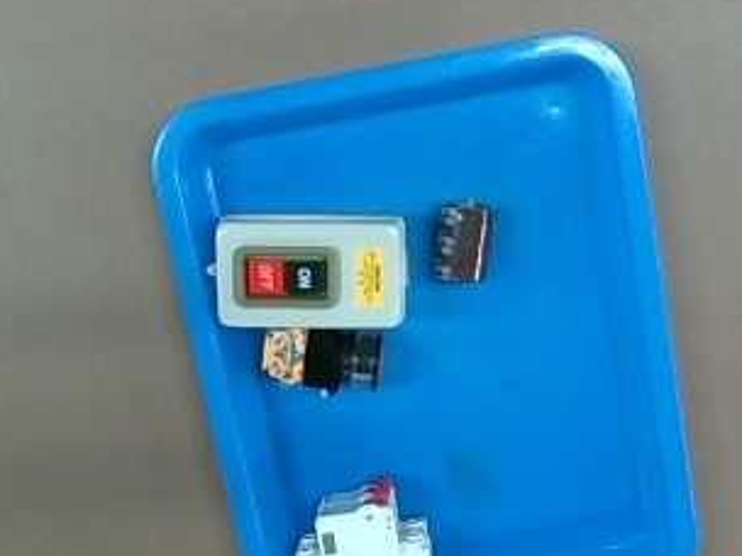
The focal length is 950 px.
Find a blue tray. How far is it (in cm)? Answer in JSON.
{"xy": [523, 418], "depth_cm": 56.7}
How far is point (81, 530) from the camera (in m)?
0.57
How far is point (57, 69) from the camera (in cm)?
52.4
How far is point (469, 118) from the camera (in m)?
0.53
